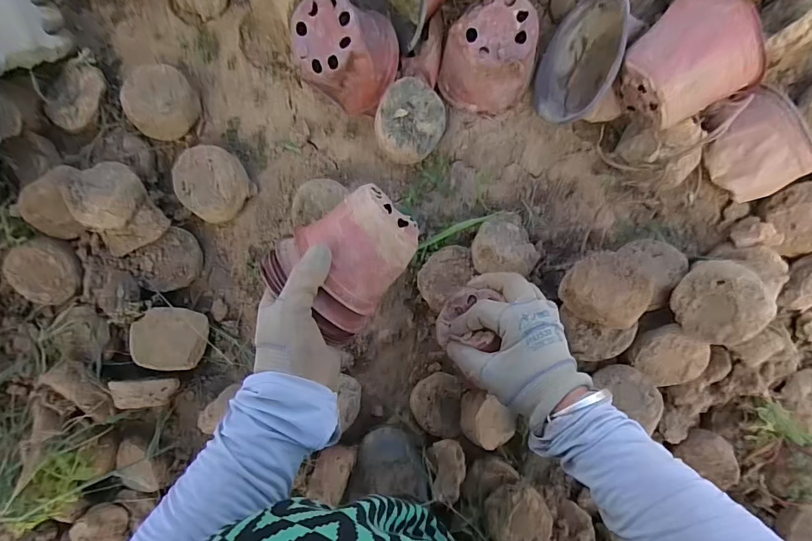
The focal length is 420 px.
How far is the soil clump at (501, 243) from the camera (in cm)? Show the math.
Edges: (470, 251), (538, 252)
Physical size ≈ 7.2 cm
Size in the image = √((538 - 470)² + (252 - 251)²) = 68 px
Distance from the camera = focal length · physical size / size in the image = 420 · 7.2 / 68 = 44.5 cm
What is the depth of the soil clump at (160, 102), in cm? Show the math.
Edges: (120, 102), (200, 102)
Physical size ≈ 8.6 cm
Size in the image = 200 - 120 = 80 px
Distance from the camera = focal length · physical size / size in the image = 420 · 8.6 / 80 = 45.1 cm
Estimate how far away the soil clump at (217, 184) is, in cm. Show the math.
Edges: (177, 158), (243, 206)
Physical size ≈ 9.0 cm
Size in the image = √((243 - 177)² + (206 - 158)²) = 82 px
Distance from the camera = focal length · physical size / size in the image = 420 · 9.0 / 82 = 46.1 cm
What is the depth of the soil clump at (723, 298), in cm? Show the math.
Edges: (669, 303), (776, 303)
Physical size ≈ 9.4 cm
Size in the image = 776 - 669 = 107 px
Distance from the camera = focal length · physical size / size in the image = 420 · 9.4 / 107 = 36.9 cm
